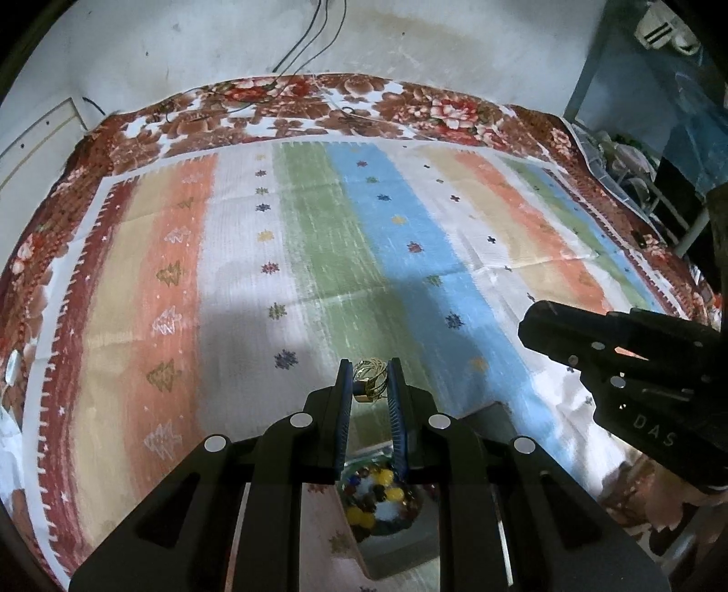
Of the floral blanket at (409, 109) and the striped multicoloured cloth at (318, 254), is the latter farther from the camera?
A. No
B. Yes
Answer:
A
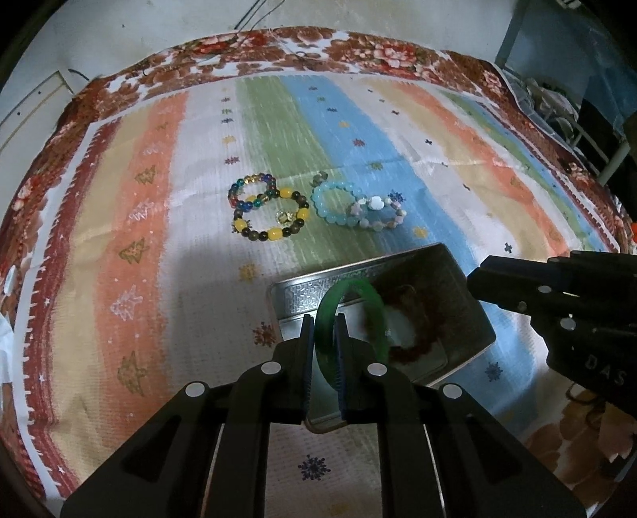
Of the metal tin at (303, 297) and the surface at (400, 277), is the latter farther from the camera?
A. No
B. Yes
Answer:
B
